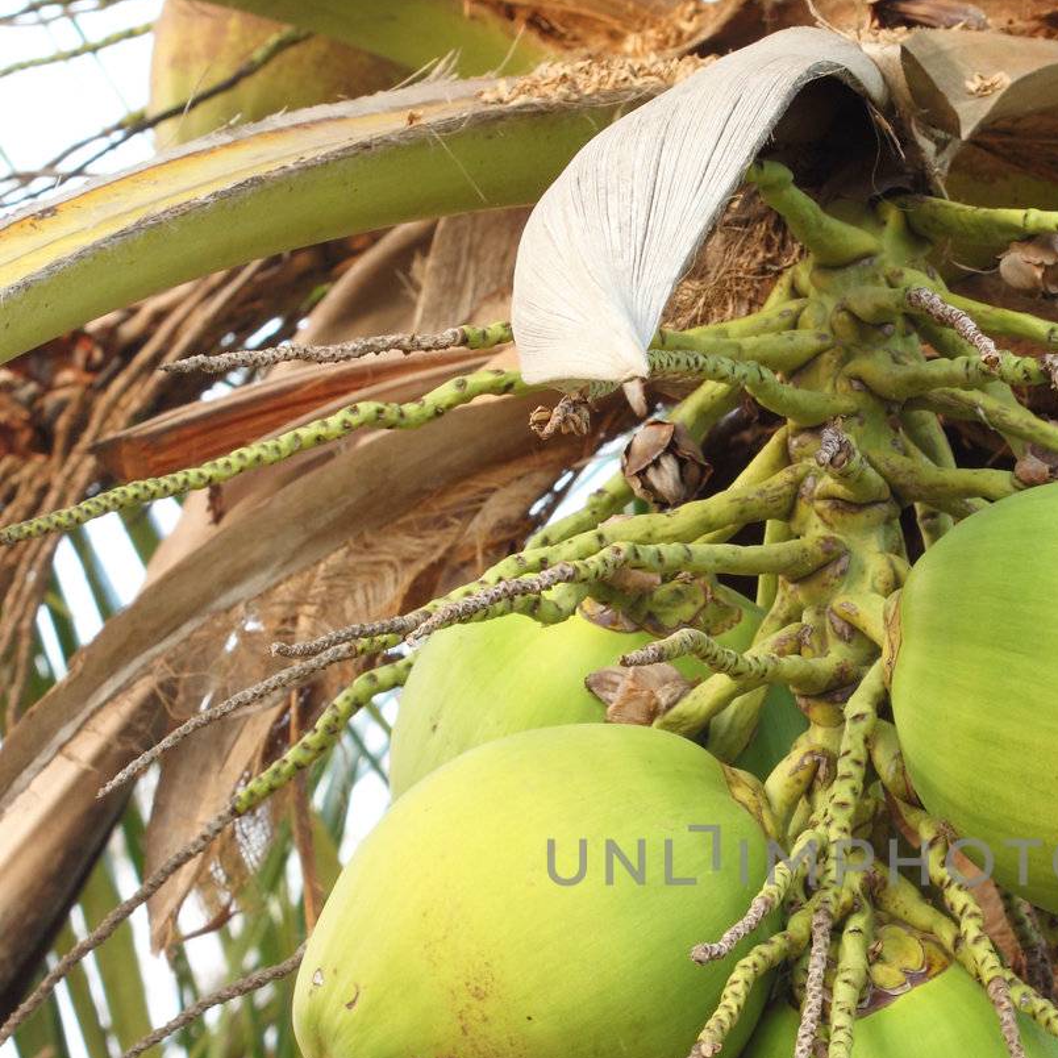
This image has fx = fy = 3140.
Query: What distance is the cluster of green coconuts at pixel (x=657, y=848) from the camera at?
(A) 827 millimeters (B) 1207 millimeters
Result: (B)
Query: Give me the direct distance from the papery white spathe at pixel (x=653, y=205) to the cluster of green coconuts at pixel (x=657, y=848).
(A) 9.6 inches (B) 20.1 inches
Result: (A)
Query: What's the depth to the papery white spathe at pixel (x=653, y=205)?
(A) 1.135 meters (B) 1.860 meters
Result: (A)
